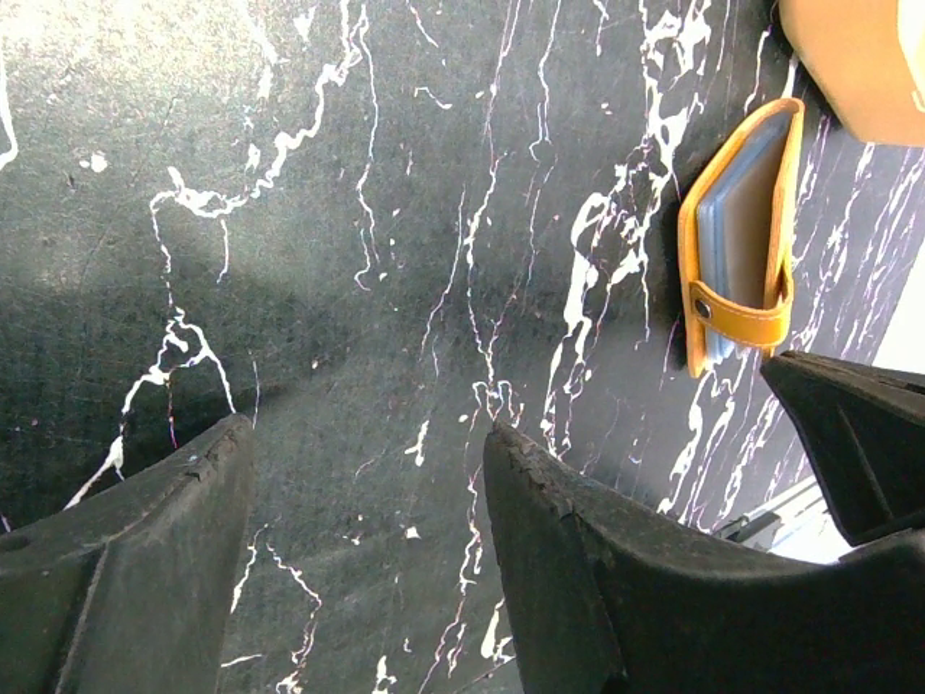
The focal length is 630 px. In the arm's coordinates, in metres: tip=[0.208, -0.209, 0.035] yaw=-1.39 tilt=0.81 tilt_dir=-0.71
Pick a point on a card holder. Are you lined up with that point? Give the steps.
Card holder: at (733, 253)
Going straight down, the gripper lands at: (314, 395)
Offset right in the image ≈ 0.199 m
Offset up in the image ≈ 0.011 m
Image right, in the arm's axes = (cos(yaw), sin(yaw)) = (cos(-1.39), sin(-1.39)) = (0.180, -0.984)
Image up, in the arm's axes = (-sin(yaw), cos(yaw)) = (0.984, 0.180)
Move = offset right × image right + offset up × image up = 0.199 × (0.180, -0.984) + 0.011 × (0.984, 0.180) = (0.047, -0.194) m
Target = tip + move = (0.208, -0.209) + (0.047, -0.194) = (0.255, -0.403) m
Distance to move = √(0.047² + (-0.194)²) = 0.200 m
Lined up (within 0.02 m)? 0.200 ≥ 0.02, so no
